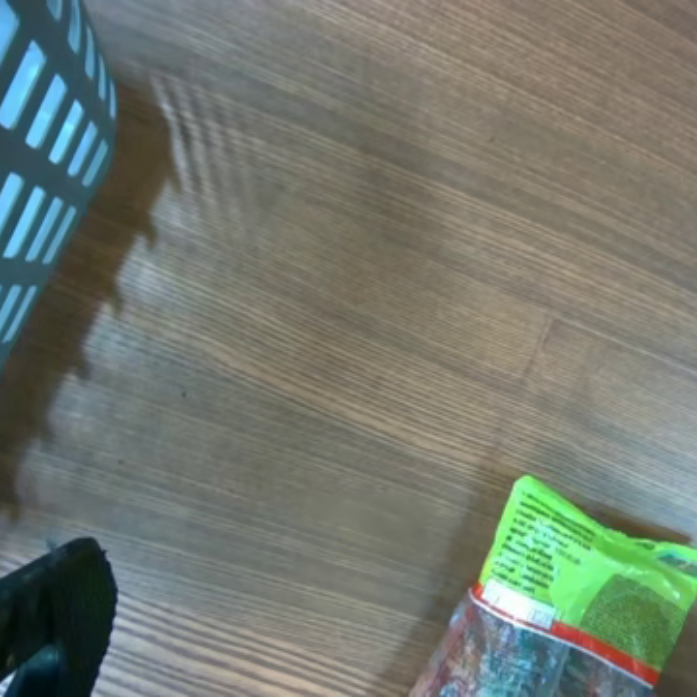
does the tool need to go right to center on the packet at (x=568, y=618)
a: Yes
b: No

a

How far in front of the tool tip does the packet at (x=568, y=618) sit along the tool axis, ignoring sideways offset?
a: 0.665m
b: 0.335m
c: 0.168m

c

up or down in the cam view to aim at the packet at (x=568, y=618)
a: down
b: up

a

